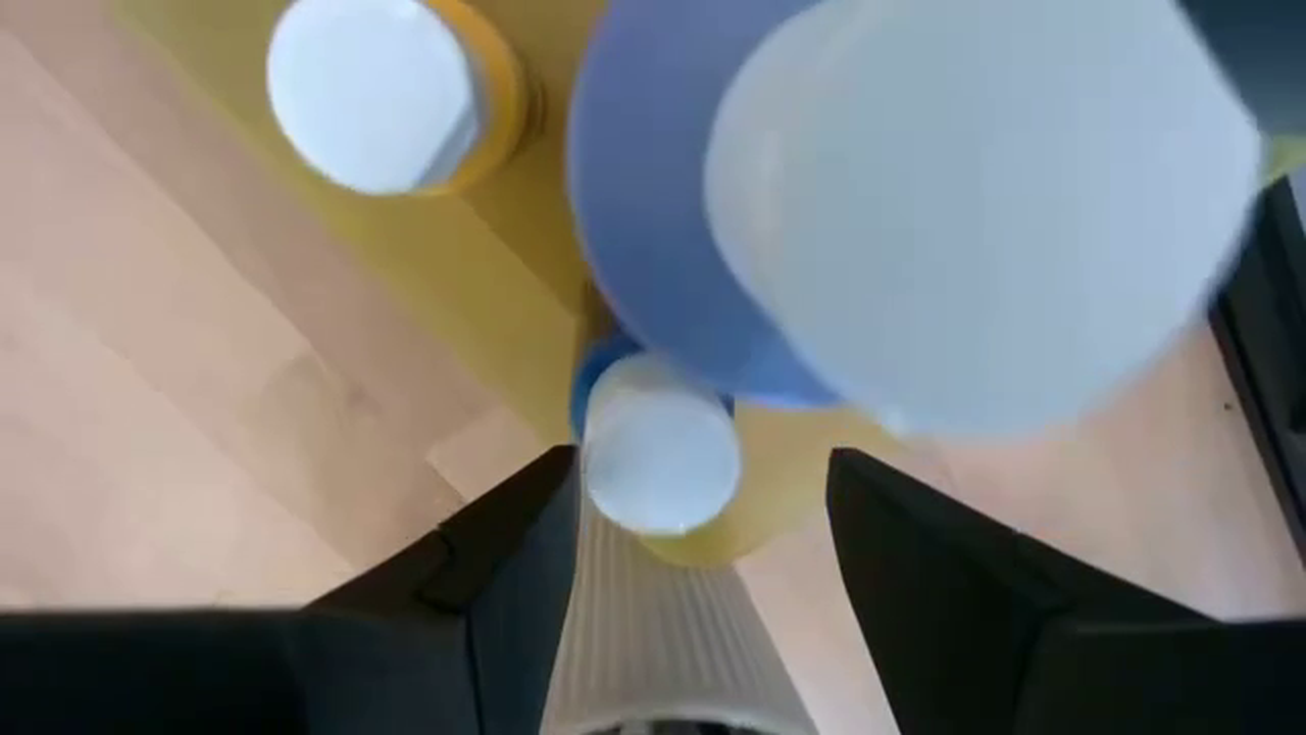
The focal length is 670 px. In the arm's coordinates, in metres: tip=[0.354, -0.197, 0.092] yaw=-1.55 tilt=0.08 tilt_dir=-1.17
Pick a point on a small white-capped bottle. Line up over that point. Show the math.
Small white-capped bottle: at (658, 460)
Where the gripper would land: (711, 465)
Gap right in the image ≈ -0.009 m
Gap up in the image ≈ 0.000 m
Image right, in the arm's axes = (cos(yaw), sin(yaw)) = (cos(-1.55), sin(-1.55)) = (0.021, -1.000)
Image up, in the arm's axes = (-sin(yaw), cos(yaw)) = (1.000, 0.021)
Move = gap right * image right + gap up * image up = -0.009 * (0.021, -1.000) + 0.000 * (1.000, 0.021) = (0.000, 0.009) m
New position = tip + move = (0.354, -0.197) + (0.000, 0.009) = (0.354, -0.188) m
Distance to move = sqrt(0.000^2 + 0.009^2) = 0.009 m
Lined up to begin with (within 0.02 m)? 0.009 < 0.02, so yes
